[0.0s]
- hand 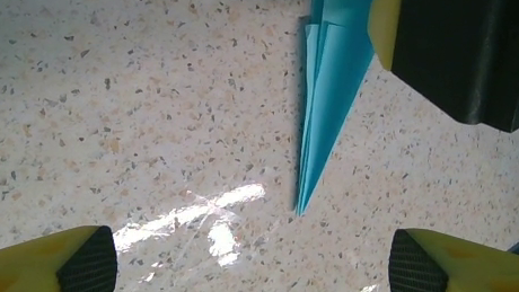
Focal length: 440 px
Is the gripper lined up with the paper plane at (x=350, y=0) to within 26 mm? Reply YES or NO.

NO

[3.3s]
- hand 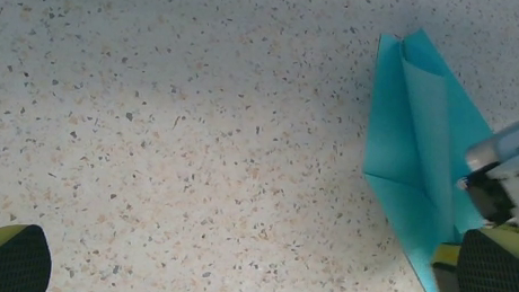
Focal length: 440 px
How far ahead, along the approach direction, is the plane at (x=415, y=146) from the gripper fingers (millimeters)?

187

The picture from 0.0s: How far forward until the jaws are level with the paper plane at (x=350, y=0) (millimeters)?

159

